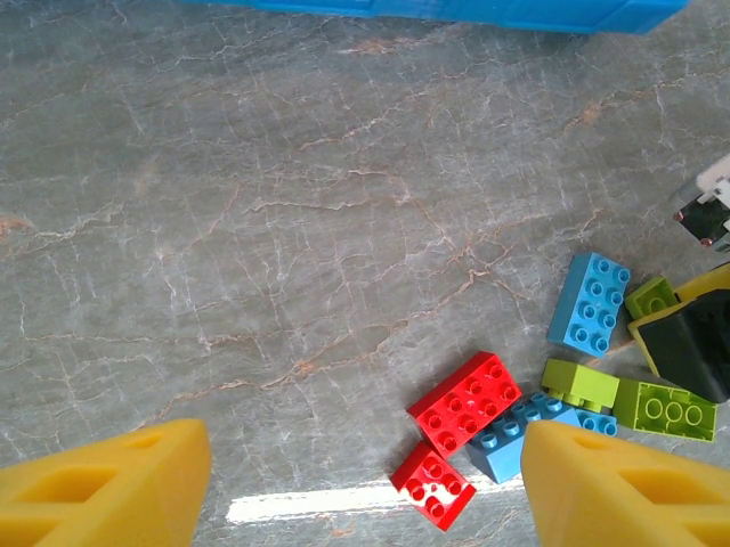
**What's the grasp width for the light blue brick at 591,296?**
Around 3.6 centimeters.

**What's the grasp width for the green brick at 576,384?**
Around 2.4 centimeters.

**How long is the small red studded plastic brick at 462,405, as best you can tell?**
Around 6.3 centimeters.

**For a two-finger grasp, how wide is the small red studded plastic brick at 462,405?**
Around 3.5 centimeters.

